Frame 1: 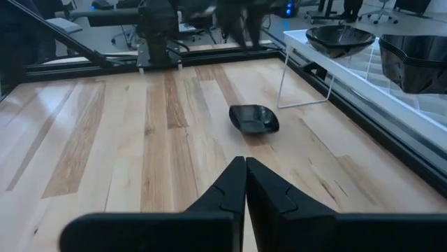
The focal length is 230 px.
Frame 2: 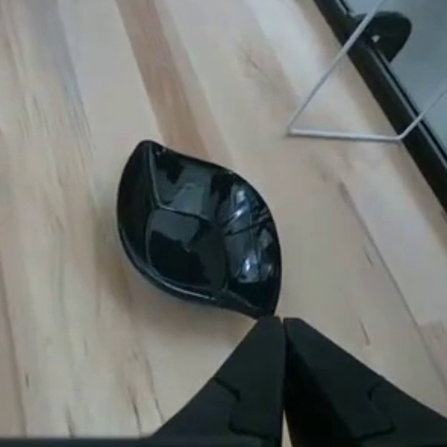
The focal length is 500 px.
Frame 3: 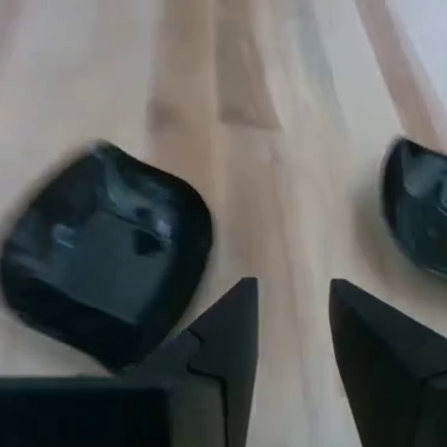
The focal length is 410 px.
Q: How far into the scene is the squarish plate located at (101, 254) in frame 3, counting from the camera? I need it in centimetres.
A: 18.7 cm
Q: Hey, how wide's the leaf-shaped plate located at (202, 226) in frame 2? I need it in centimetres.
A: 8.5 cm
